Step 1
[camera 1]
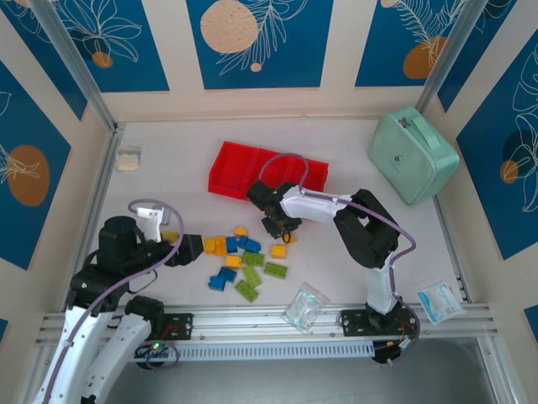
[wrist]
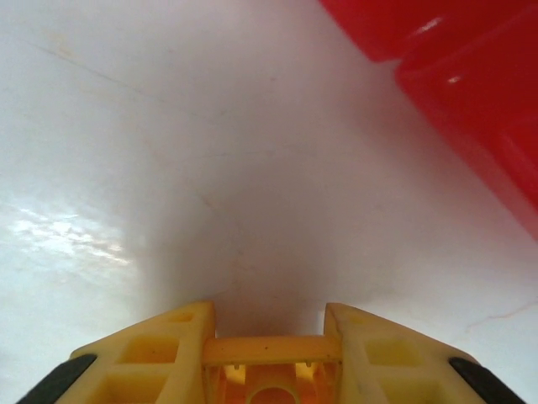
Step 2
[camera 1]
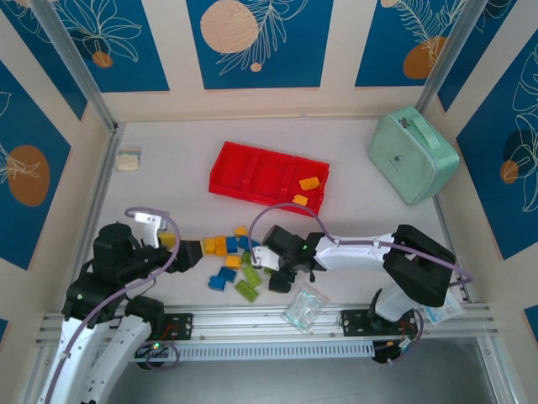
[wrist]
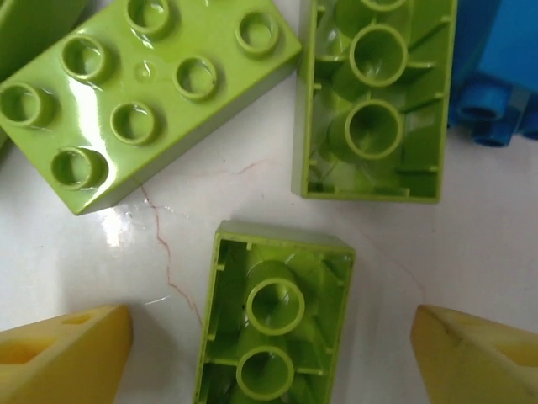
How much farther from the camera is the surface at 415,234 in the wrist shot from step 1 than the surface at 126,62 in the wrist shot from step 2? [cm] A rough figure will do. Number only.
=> 3
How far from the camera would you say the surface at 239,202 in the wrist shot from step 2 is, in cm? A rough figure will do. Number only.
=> 9
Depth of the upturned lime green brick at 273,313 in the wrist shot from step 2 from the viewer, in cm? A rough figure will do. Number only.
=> 8
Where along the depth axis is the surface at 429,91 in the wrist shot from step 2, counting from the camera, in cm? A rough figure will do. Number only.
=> 7
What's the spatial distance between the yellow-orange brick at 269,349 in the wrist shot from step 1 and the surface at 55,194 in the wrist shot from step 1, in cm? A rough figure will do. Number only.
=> 6
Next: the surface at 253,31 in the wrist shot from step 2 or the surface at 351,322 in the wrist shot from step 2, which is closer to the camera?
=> surface at 253,31 in the wrist shot from step 2
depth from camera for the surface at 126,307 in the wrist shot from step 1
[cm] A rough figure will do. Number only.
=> 9
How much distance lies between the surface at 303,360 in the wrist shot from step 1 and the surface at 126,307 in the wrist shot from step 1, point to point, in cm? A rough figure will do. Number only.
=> 5
